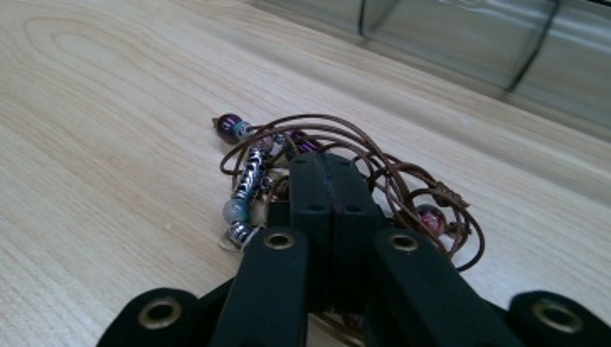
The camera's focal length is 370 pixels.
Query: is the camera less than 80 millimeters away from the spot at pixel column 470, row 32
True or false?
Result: false
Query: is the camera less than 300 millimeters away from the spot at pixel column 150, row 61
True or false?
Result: true
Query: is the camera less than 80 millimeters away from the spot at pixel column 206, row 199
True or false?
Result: false
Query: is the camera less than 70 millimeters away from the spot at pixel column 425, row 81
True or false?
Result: false
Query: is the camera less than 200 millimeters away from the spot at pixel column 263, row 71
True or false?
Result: true
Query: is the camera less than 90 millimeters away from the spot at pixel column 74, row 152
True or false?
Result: false
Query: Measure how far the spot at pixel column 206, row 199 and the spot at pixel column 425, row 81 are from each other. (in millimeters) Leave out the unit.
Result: 95
